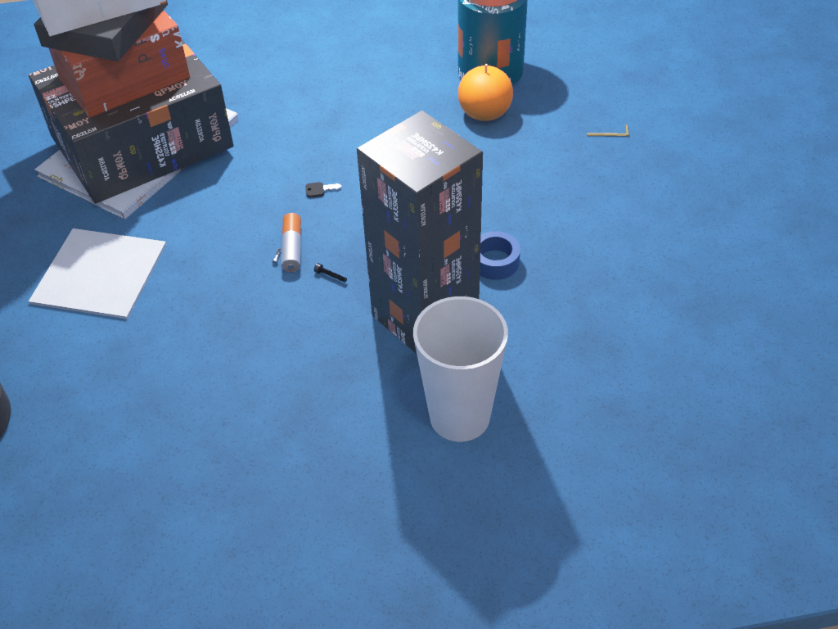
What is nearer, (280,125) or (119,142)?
(119,142)

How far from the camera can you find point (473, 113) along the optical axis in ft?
3.73

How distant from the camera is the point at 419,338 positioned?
0.83 m

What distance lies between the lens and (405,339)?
94.9 cm

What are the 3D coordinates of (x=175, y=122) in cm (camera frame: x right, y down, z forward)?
(-24.8, -19.5, 106.4)

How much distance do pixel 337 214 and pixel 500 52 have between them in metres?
0.27

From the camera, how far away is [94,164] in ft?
3.42

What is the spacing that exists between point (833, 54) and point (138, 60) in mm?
787

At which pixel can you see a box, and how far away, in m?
(137,130), 1.044 m

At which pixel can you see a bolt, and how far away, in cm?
(321, 269), 101.1 cm

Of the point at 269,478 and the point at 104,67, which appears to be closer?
the point at 269,478

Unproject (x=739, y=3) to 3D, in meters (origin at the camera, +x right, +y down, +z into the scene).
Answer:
(0.397, -0.385, 1.297)

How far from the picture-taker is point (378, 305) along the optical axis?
954mm

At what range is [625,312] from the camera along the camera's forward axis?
0.97 m

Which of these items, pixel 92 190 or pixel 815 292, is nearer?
pixel 815 292

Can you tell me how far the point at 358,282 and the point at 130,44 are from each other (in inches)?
12.39

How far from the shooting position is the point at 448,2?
1316mm

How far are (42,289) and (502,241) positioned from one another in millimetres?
446

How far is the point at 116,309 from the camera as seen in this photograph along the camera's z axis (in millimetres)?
988
